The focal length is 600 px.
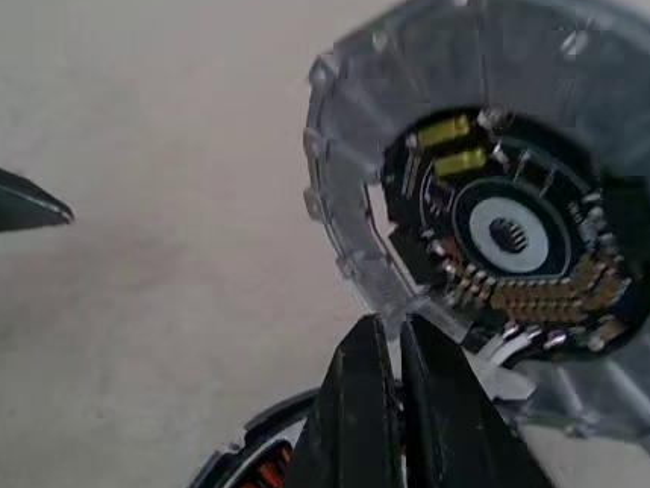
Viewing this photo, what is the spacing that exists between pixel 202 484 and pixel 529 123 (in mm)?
104

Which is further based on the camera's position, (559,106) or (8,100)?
(8,100)

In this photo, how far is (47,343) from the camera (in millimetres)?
215

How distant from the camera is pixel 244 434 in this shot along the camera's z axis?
14.0 centimetres

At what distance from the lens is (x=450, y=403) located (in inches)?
2.99

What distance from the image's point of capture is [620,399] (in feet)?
0.336

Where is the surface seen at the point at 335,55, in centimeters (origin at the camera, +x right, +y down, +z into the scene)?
(0.2, -3.3, 10.4)

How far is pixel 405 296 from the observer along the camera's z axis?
0.129 meters

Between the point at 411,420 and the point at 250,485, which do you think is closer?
the point at 411,420

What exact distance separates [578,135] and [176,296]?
0.536 feet

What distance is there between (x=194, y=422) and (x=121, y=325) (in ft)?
0.171

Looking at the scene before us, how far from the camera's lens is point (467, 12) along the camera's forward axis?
0.083 m

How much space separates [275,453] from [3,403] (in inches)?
4.66

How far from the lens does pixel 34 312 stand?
0.741 ft

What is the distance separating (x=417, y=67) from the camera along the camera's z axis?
96 mm

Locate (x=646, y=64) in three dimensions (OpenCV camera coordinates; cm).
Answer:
(3.9, -2.2, 7.2)

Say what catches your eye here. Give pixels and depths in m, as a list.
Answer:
- lid (561, 272): 0.103 m

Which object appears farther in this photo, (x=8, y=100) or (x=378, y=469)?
(x=8, y=100)
